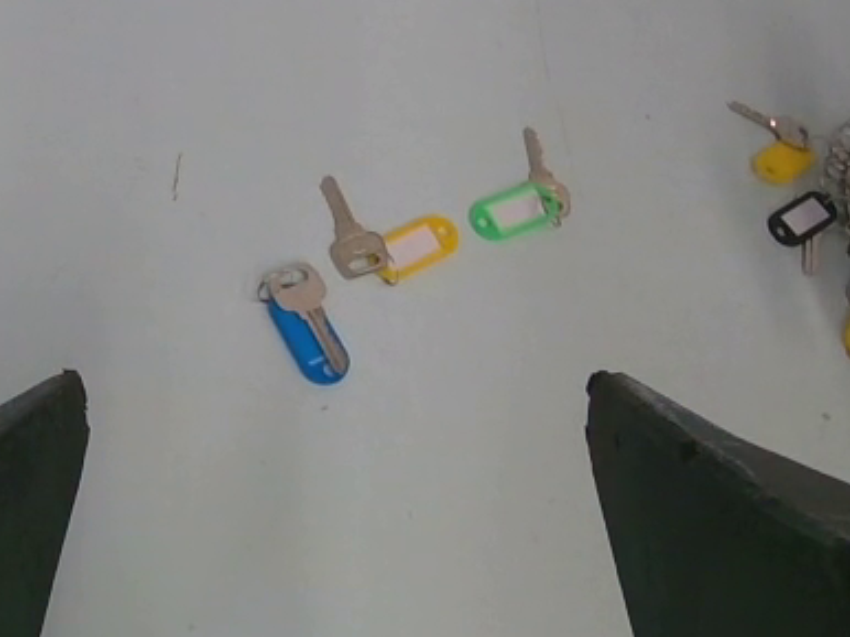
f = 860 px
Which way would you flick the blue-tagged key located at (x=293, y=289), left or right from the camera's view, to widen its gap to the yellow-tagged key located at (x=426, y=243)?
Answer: left
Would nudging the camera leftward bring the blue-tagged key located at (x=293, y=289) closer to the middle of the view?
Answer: yes
